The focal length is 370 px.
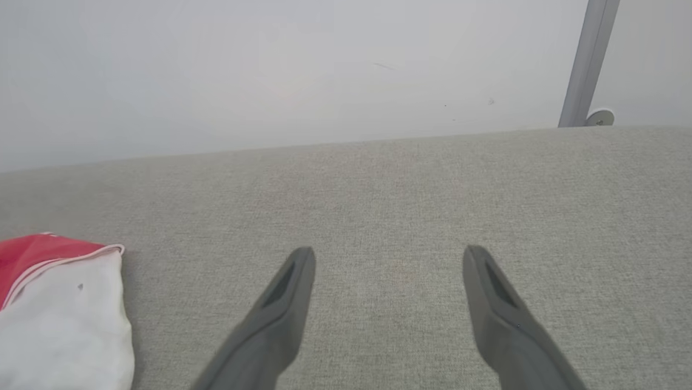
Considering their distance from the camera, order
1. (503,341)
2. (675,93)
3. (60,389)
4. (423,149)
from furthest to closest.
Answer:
1. (675,93)
2. (423,149)
3. (60,389)
4. (503,341)

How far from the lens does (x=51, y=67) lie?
20.60 inches

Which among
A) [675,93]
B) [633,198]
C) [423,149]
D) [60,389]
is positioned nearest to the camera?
[60,389]

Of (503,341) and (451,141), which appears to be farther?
(451,141)

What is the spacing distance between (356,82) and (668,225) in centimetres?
38.8

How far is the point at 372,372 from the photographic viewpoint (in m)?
0.20

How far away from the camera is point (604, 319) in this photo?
0.649ft

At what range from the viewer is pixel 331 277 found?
0.813 ft

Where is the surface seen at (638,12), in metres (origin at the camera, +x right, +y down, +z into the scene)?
(0.404, -0.253, 0.459)

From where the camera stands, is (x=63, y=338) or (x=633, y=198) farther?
(x=633, y=198)

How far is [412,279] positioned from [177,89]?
1.487ft

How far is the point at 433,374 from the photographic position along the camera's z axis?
19.1 centimetres

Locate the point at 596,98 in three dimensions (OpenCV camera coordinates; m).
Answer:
(0.399, -0.153, 0.542)

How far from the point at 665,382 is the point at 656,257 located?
0.09 meters

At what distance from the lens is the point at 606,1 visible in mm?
455

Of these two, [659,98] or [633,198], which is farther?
[659,98]

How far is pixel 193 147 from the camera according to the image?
0.59 meters

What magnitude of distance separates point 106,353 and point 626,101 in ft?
2.32

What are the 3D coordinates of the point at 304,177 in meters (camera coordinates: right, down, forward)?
(-0.038, -0.016, 0.346)

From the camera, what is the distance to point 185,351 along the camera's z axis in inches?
8.88

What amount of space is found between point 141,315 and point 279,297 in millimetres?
205

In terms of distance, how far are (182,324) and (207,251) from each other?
0.196 feet

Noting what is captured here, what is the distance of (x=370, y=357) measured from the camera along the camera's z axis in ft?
0.67
